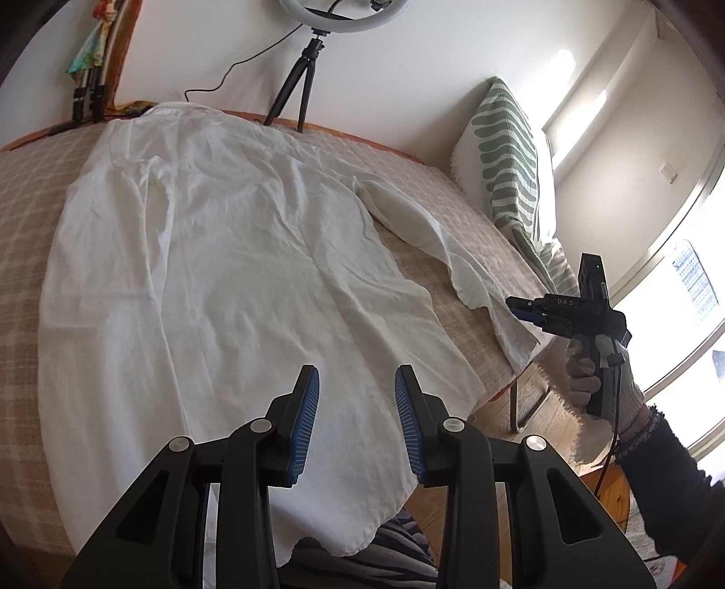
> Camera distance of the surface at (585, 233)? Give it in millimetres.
1010 millimetres
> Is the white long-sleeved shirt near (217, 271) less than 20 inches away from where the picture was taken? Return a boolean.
true
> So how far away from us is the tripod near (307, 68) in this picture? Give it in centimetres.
38.5 centimetres
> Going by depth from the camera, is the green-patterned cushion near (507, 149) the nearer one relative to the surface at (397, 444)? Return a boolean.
false
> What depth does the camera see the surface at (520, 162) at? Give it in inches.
26.6 inches
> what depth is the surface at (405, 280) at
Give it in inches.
11.5 inches
